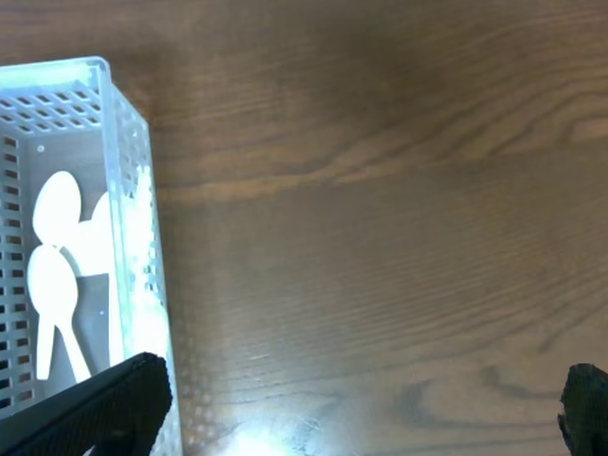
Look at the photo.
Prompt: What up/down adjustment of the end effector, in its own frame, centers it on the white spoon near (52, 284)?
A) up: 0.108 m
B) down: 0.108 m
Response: B) down: 0.108 m

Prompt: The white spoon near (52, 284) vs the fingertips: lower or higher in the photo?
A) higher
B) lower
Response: A) higher

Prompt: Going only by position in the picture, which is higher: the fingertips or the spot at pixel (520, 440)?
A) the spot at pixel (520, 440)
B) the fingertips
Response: B) the fingertips

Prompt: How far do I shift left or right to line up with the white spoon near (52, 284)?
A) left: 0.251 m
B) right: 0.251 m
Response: A) left: 0.251 m

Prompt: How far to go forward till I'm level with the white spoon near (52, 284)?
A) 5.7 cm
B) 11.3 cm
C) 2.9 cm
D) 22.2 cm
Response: D) 22.2 cm

